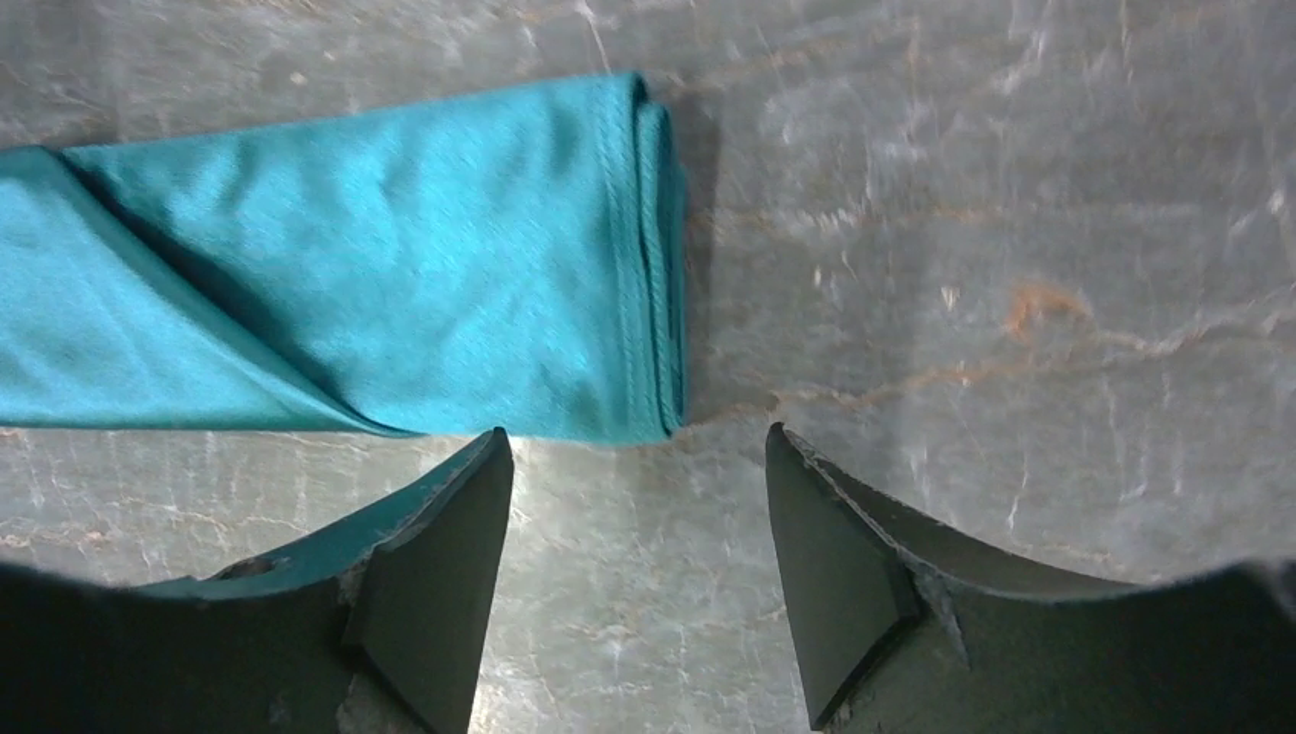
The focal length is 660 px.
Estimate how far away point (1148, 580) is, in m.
0.169
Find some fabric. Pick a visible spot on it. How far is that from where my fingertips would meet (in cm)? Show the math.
Where the fingertips would meet: at (637, 444), depth ≈ 15.0 cm
Fabric: at (388, 271), depth ≈ 17.9 cm
Forward = object depth - fingertip depth = 17.9 - 15.0 = 2.9 cm
Right of the fingertips ≈ -6.8 cm
Down from the fingertips ≈ -4.3 cm
Straight-line distance = √(forward² + right² + down²) = √(2.9² + (-6.8)² + (-4.3)²) = 8.6 cm
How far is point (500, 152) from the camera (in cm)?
16.1
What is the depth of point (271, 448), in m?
0.209
